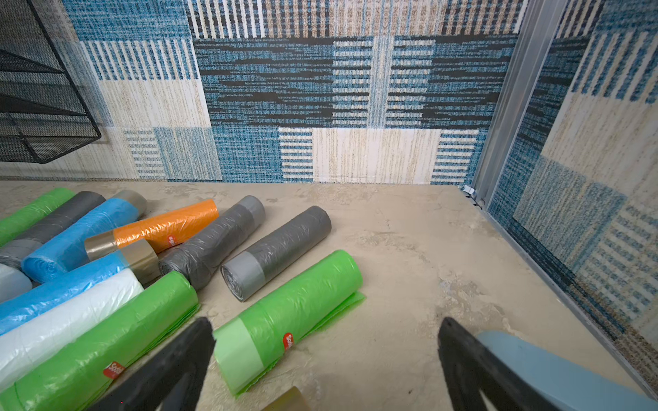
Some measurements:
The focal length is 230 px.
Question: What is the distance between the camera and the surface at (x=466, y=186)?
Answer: 49.6 cm

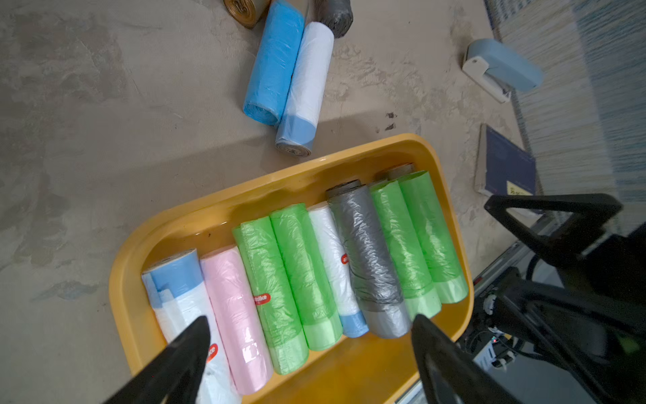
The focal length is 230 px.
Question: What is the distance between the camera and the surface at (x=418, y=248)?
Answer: 25.0 cm

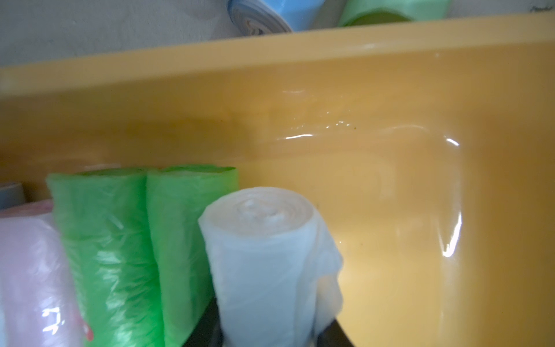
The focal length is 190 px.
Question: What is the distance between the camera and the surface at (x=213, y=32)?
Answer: 11.5 cm

